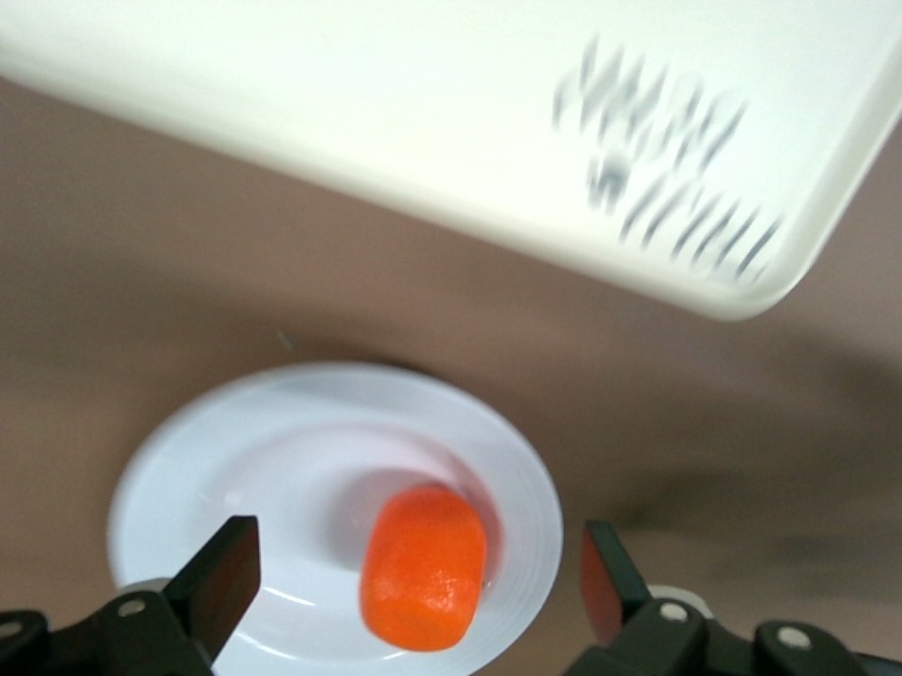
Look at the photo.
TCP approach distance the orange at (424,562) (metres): 0.072
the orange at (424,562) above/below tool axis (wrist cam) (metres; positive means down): 0.040
